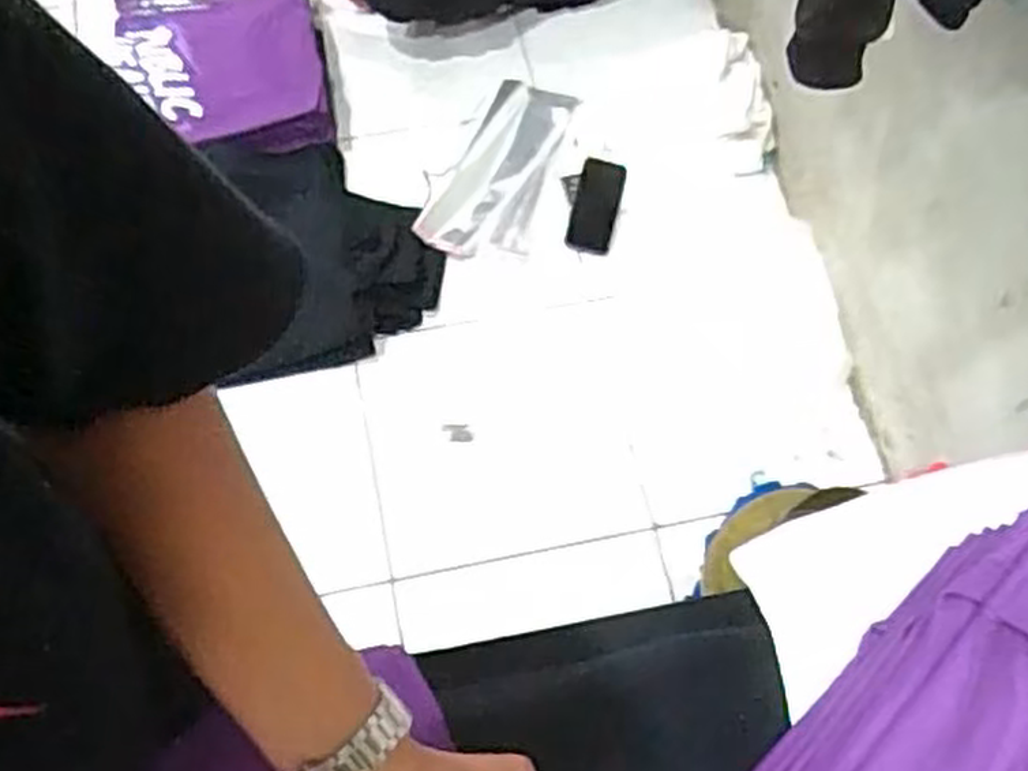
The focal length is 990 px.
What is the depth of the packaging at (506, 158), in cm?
173.0
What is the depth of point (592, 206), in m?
1.66
